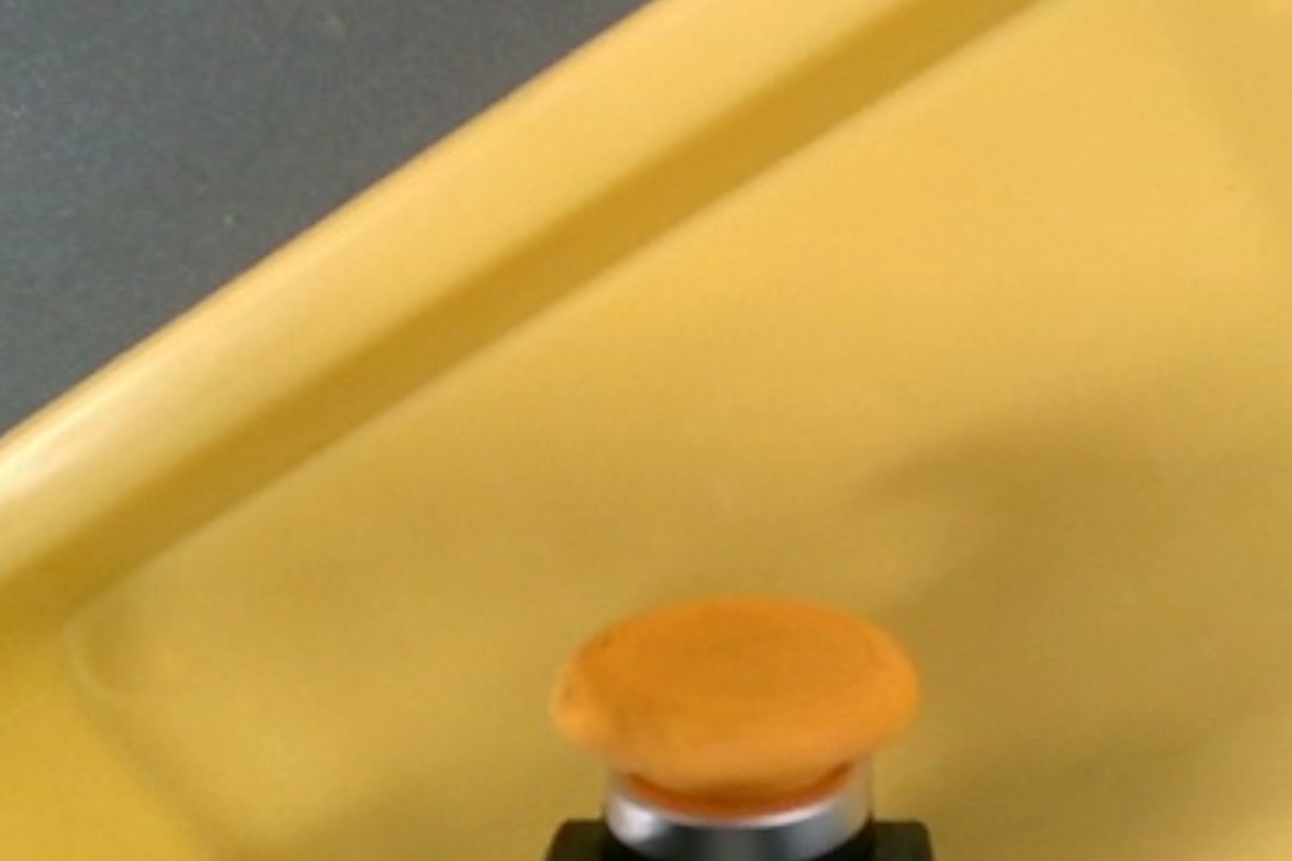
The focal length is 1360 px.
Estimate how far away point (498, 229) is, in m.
0.16
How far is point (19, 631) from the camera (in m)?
0.19
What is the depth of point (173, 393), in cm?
16.3
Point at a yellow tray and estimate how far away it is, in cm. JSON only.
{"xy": [1248, 246], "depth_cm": 18.2}
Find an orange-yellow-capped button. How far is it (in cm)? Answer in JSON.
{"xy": [740, 701], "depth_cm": 14.2}
